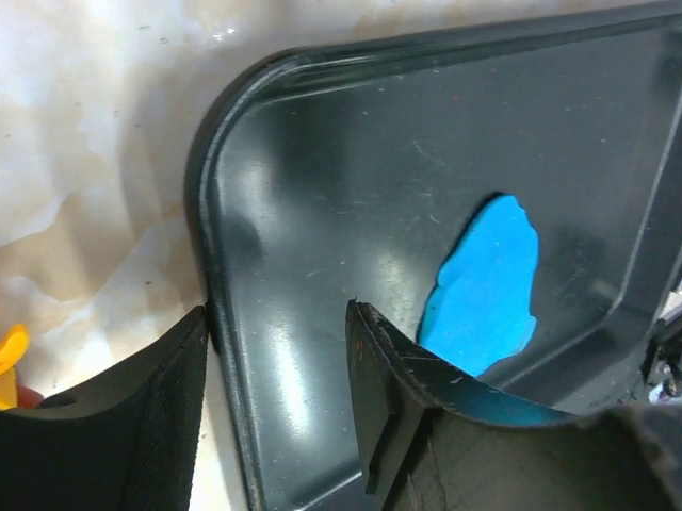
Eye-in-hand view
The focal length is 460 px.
**Question:** Swinging the camera right or left: which one points it more away from the blue dough at 478,322?
**Answer:** left

**Question:** Someone facing the camera is told to glance toward the blue dough at 478,322. With 12 o'clock straight ahead, should they glance nearer 3 o'clock or 9 o'clock?
**Answer:** 9 o'clock

